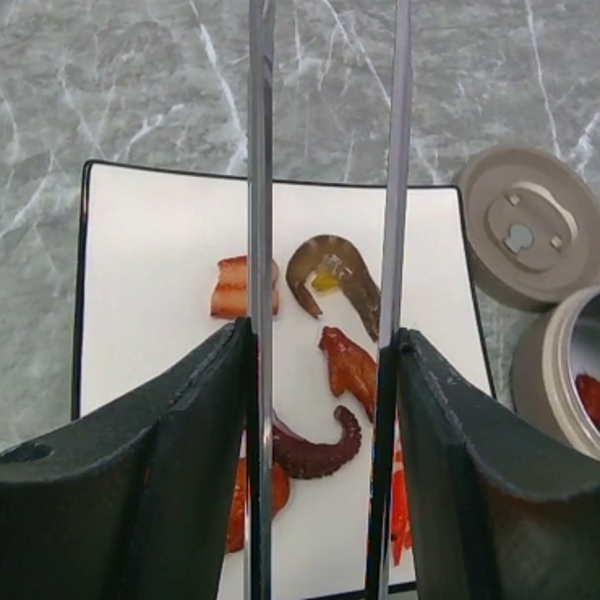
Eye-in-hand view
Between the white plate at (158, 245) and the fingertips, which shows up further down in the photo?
The fingertips

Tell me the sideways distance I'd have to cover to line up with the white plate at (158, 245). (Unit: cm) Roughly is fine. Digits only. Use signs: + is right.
-9

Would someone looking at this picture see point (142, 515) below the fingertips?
Yep

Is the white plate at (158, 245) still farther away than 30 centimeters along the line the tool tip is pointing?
Nope

